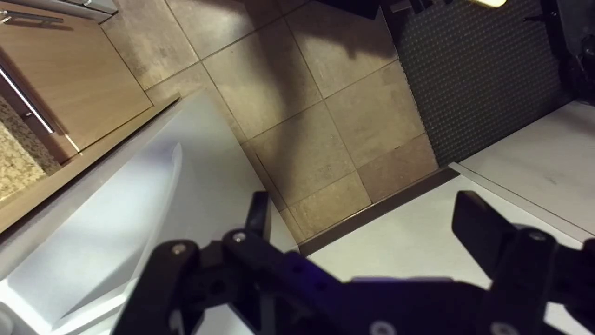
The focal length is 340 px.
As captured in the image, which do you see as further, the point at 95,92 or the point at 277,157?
the point at 277,157

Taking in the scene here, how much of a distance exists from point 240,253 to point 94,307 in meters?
0.17

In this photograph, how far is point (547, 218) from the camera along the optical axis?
1104 millimetres

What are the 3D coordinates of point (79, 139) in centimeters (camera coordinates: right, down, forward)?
(-40.7, -5.2, 63.0)

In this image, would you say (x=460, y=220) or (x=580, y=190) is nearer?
(x=460, y=220)

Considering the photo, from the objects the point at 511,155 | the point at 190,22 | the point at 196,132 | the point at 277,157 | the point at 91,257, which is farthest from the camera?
the point at 511,155

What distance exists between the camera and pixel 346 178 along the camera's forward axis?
1.36m

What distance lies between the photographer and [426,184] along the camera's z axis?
1.52m

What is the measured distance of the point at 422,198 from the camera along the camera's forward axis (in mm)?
1493

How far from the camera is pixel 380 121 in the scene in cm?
131.4

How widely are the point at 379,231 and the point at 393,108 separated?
1.661ft

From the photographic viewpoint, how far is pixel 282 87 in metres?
1.20

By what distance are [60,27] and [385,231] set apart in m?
1.24

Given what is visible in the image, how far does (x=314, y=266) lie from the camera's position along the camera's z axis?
93 millimetres

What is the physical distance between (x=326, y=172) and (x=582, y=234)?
0.82 meters

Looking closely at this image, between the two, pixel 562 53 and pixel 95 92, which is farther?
pixel 562 53

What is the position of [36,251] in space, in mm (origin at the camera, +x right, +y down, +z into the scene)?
(-179, 56, 232)

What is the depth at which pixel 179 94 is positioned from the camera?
114.2 centimetres

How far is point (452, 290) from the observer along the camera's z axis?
9.3cm

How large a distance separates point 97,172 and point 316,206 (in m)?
1.02

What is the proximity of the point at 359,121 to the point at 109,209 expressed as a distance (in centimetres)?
107.4

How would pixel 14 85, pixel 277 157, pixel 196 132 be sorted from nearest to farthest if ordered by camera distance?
pixel 14 85 < pixel 196 132 < pixel 277 157

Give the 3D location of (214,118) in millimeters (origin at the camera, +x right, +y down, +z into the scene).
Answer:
(-258, -150, 1039)
